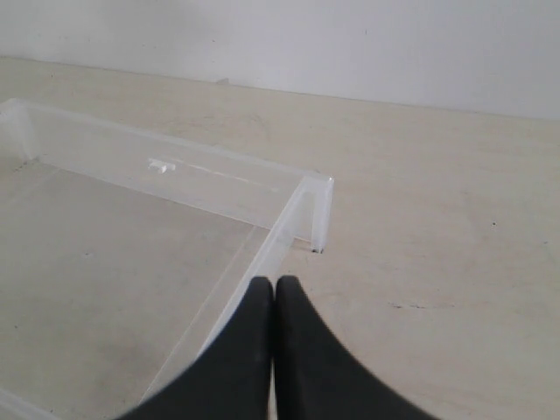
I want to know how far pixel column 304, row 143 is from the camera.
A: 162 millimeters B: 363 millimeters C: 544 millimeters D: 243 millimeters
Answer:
C
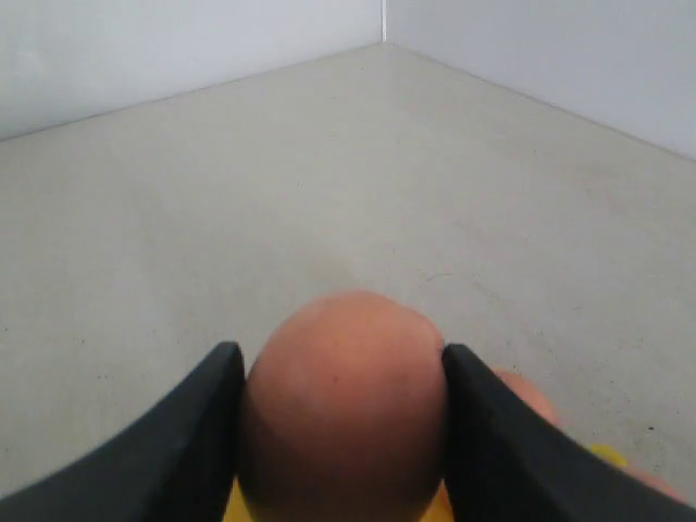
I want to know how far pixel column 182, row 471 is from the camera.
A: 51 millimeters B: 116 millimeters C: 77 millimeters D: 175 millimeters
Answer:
C
